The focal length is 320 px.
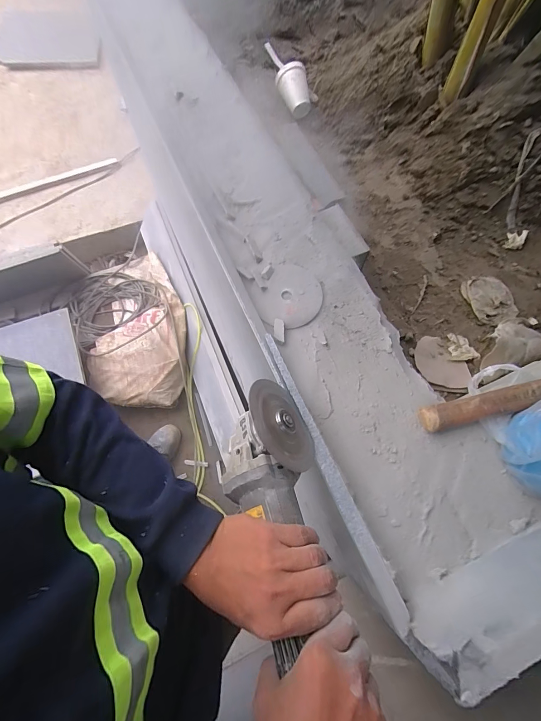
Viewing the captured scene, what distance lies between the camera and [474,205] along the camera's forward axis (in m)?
0.732

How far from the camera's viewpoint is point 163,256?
5.717 ft

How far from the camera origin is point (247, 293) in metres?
0.484

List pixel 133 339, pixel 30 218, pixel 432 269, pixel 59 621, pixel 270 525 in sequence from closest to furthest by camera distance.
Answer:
pixel 59 621, pixel 270 525, pixel 432 269, pixel 133 339, pixel 30 218

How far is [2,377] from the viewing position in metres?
0.272

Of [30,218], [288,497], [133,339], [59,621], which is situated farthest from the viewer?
[30,218]

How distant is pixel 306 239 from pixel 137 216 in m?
1.594

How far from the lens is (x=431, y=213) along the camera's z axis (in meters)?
0.747

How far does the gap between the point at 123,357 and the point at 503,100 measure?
4.455 feet

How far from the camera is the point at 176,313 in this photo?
1.398 m

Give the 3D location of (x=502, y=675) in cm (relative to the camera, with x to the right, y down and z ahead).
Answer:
(16.4, 22.2, 22.8)

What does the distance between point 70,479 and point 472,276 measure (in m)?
0.769

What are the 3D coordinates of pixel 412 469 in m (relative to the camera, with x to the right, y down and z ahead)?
(0.176, 0.135, 0.401)

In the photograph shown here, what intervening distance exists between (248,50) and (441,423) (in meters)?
1.161

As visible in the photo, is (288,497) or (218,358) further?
(218,358)

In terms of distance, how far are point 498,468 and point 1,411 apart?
0.526 metres

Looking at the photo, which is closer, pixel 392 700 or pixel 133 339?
pixel 392 700

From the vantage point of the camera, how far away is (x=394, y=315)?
628mm

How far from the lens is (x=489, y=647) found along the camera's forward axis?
239mm

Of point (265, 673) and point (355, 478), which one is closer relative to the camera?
point (265, 673)

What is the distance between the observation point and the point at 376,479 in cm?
39.5

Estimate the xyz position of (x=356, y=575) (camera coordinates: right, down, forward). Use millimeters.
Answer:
(131, 327, 493)

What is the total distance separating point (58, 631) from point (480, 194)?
37.67 inches
